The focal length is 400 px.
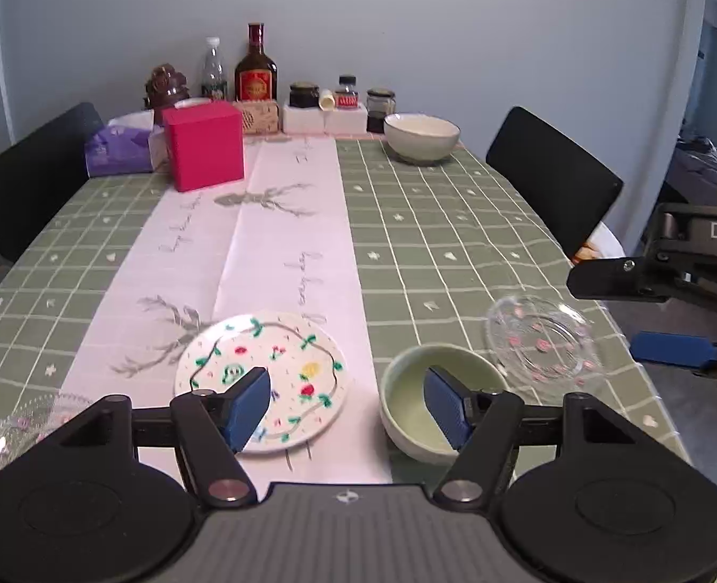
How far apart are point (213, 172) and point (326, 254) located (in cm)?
27.0

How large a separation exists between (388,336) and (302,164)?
0.435m

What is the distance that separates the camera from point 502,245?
1.767ft

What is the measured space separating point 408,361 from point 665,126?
137.5 centimetres

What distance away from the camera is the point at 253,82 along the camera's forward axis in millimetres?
783

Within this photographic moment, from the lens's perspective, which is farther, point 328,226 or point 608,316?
point 328,226

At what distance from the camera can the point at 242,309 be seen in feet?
1.310

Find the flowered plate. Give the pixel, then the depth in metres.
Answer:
[296, 381], 0.332 metres

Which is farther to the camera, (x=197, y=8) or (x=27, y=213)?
(x=197, y=8)

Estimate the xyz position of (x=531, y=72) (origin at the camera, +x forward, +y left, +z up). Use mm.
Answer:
(873, -468, 578)

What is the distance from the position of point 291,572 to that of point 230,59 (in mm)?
979

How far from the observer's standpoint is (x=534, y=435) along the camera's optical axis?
9.1cm

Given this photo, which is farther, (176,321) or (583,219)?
(583,219)

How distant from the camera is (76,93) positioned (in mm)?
745

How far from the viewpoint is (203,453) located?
71 mm

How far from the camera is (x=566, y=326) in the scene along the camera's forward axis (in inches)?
16.37

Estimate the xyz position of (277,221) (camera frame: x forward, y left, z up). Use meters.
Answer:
(0.538, 0.112, 0.096)

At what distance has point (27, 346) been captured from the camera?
318 millimetres
